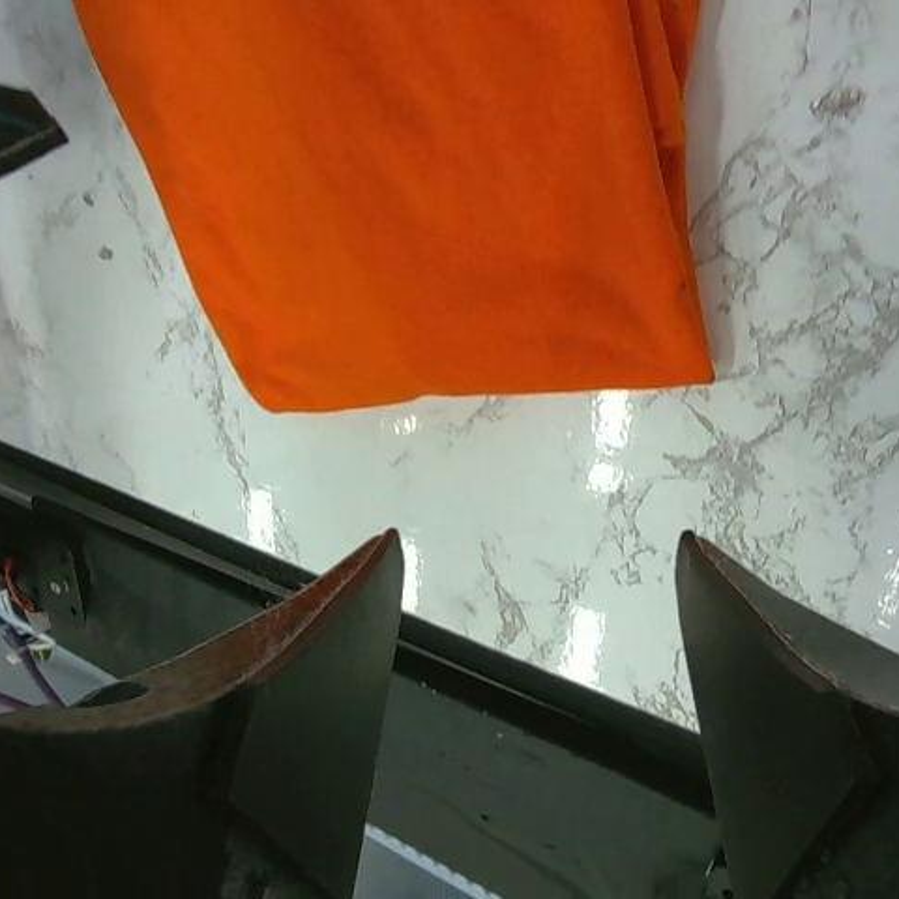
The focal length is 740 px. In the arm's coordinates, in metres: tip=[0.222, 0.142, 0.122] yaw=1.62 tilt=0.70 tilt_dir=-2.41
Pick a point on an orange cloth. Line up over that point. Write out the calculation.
Orange cloth: pixel (424, 195)
Where the gripper would land: (700, 409)
Error right in the image: about -0.093 m
Error up in the image: about 0.069 m
Image right, in the arm's axes = (cos(yaw), sin(yaw)) = (cos(1.62), sin(1.62)) = (-0.049, 0.999)
Image up, in the arm's axes = (-sin(yaw), cos(yaw)) = (-0.999, -0.049)
Move = error right * image right + error up * image up = -0.093 * (-0.049, 0.999) + 0.069 * (-0.999, -0.049) = (-0.064, -0.096) m
Goal = tip + move = (0.222, 0.142) + (-0.064, -0.096) = (0.158, 0.046) m
Length of the move = sqrt((-0.064)^2 + (-0.096)^2) = 0.115 m
Lined up before moving (within 0.02 m)? 0.115 >= 0.02, so no
